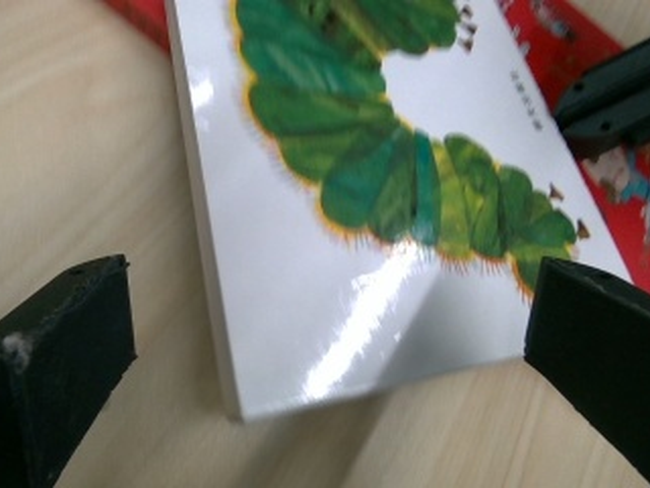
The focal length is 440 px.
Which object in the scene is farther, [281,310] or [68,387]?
[281,310]

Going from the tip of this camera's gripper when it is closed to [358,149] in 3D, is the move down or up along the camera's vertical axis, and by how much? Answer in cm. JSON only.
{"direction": "up", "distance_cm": 3.0}

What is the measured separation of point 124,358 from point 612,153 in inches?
8.08

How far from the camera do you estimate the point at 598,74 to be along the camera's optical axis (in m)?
0.16

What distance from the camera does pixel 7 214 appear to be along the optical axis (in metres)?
0.10

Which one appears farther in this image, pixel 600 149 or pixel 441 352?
pixel 600 149

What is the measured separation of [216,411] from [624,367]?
83 millimetres

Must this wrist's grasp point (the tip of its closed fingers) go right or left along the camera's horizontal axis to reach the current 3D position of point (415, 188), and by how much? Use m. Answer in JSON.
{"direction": "right", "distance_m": 0.021}

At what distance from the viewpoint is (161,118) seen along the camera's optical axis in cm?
12.7

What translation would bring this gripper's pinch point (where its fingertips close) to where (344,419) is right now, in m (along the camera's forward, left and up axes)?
(0.005, -0.004, -0.040)

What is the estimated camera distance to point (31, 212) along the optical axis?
104mm

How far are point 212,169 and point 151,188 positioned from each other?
0.04 metres

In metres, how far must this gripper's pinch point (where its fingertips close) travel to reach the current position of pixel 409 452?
0.06

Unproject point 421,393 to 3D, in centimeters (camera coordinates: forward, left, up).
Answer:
(13.0, -2.8, -4.3)

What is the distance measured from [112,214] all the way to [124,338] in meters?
0.05

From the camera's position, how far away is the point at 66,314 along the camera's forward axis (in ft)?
0.20

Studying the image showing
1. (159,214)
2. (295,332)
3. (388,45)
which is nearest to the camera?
(295,332)

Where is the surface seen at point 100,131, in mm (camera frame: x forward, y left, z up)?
(118, 63, 32)

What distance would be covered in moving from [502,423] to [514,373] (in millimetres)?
17

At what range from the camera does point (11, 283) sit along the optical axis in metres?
0.10

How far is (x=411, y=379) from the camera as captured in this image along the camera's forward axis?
0.340ft

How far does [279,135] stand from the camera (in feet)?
0.34

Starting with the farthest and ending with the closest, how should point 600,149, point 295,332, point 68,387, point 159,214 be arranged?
point 600,149 → point 159,214 → point 295,332 → point 68,387

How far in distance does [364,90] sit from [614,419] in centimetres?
9.2

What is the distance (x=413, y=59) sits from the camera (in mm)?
140

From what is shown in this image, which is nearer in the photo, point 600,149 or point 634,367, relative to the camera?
point 634,367

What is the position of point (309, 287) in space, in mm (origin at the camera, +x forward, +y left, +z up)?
(92, 3, -9)
